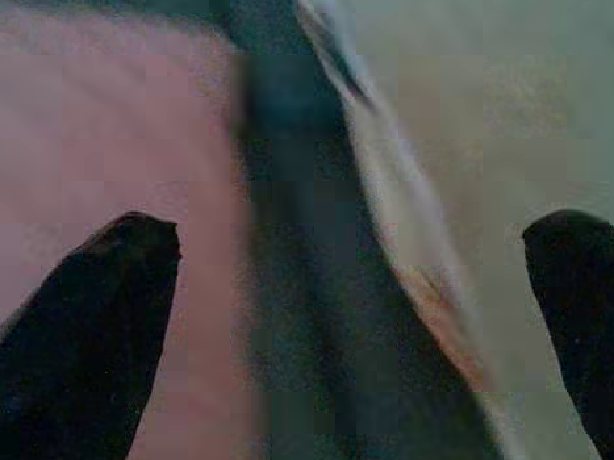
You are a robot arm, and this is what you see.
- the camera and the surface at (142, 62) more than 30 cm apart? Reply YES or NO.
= NO.
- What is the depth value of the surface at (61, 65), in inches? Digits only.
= 9.3
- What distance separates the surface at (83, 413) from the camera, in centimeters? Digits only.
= 6.7
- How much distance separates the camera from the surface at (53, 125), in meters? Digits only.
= 0.218
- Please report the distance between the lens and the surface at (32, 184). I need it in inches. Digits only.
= 8.0
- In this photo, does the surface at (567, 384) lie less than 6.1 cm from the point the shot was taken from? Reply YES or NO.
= NO.
